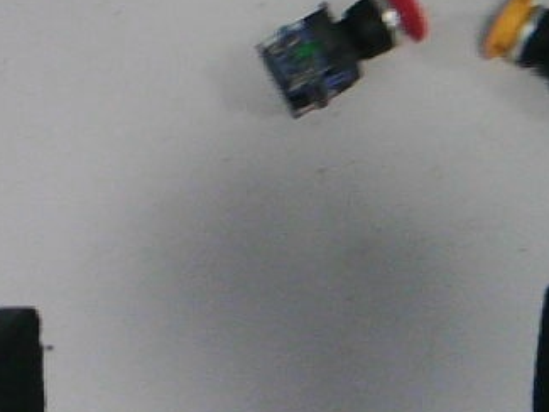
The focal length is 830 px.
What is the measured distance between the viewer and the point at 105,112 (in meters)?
0.42

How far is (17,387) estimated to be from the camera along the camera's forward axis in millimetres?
100

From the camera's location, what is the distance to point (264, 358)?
1.184 ft

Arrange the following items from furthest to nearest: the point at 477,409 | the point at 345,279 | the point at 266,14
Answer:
the point at 266,14, the point at 345,279, the point at 477,409

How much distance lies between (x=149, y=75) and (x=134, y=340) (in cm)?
13.4

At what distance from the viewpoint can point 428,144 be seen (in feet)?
1.25

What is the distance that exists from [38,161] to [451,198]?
20.1 cm

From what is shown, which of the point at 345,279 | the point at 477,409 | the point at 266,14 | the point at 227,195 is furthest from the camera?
the point at 266,14

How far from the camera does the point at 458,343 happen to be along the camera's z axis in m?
0.35

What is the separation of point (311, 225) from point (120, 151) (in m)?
0.10

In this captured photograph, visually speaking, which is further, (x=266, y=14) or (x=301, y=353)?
(x=266, y=14)

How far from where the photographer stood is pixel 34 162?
41.4cm

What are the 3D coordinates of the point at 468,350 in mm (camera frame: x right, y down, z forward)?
(80, 59, 347)

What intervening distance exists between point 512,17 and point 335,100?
0.303 ft

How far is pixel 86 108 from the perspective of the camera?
0.42m

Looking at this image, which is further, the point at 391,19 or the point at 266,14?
the point at 266,14

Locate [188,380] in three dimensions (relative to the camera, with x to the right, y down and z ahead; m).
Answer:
(-0.036, 0.072, 0.363)

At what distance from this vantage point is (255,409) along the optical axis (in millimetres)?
354

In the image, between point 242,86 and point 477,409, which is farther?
point 242,86

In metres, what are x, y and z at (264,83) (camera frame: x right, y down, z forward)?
(-0.005, -0.061, 0.409)

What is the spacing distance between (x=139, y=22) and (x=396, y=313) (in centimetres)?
20.4

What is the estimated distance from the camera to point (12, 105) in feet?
1.41

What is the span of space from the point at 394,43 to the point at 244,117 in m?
0.08
